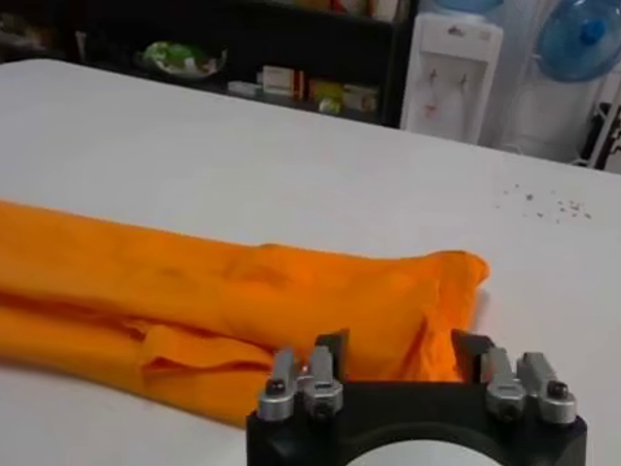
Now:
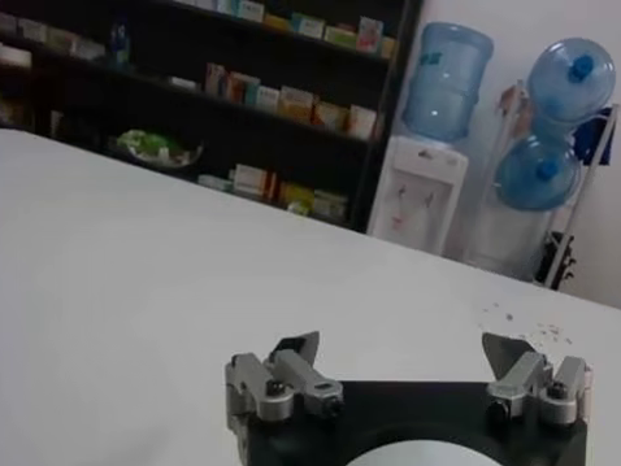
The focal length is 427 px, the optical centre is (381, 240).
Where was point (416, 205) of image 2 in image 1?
[449, 89]
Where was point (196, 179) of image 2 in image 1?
[226, 87]
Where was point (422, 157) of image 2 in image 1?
[453, 34]
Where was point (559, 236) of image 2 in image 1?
[606, 107]
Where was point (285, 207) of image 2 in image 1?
[315, 106]
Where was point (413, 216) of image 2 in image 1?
[447, 101]
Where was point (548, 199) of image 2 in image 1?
[595, 65]
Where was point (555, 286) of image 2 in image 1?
[601, 162]
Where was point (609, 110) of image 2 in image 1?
out of view
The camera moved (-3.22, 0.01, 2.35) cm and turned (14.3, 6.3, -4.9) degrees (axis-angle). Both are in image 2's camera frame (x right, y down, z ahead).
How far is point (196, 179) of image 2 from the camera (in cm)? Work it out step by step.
In image 1: (226, 87)
Lens distortion: small
With the camera's turn undone = (226, 87) rotated by (-14.3, -6.3, 4.9) degrees = (191, 181)
Shift in x = 191 - 196 = -5 px, too small to triangulate
Estimated depth ~ 190.3 cm
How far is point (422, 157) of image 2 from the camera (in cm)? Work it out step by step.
In image 1: (453, 34)
Lens distortion: small
With the camera's turn undone = (453, 34) rotated by (-14.3, -6.3, 4.9) degrees = (413, 159)
Shift in x = 413 - 422 = -9 px, too small to triangulate
Estimated depth ~ 152.7 cm
